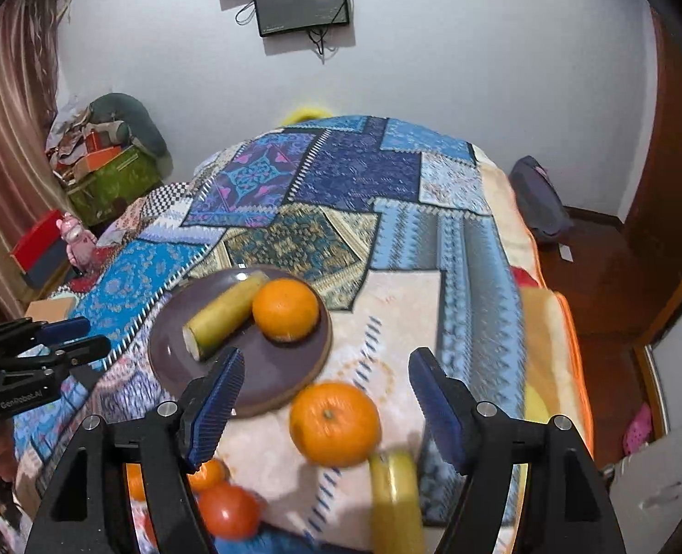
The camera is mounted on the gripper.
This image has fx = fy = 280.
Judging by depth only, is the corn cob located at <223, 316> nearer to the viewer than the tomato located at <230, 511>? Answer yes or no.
No.
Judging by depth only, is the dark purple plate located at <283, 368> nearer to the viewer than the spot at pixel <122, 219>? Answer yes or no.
Yes.
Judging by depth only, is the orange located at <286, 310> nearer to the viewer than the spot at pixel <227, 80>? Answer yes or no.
Yes.
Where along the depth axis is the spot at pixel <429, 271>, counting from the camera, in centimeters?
32.7 cm.
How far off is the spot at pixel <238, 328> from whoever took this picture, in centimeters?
About 28.5 cm.
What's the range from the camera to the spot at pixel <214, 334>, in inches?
That's 9.8 in.
